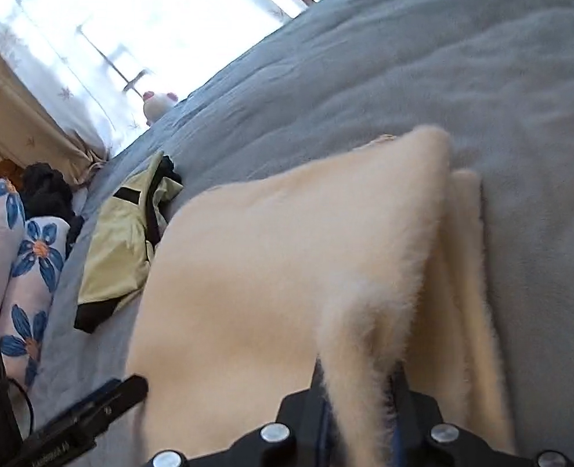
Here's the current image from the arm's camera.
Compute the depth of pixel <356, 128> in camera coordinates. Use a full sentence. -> Pixel <356, 128> lies at roughly 39.1 centimetres from the camera.
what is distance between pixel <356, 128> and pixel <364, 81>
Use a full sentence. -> Pixel <364, 81> lies at a distance from pixel <356, 128> of about 11.2 centimetres.
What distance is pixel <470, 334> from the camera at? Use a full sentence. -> In this image, the depth of pixel <470, 334> is roughly 15.4 centimetres.
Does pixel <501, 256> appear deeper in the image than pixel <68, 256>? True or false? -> False
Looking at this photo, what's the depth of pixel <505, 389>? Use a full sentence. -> Pixel <505, 389> has a depth from the camera of 14.4 centimetres.
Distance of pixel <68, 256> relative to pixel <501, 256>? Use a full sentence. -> Taking depth into account, pixel <501, 256> and pixel <68, 256> are 121.1 centimetres apart.
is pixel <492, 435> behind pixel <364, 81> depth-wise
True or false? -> False
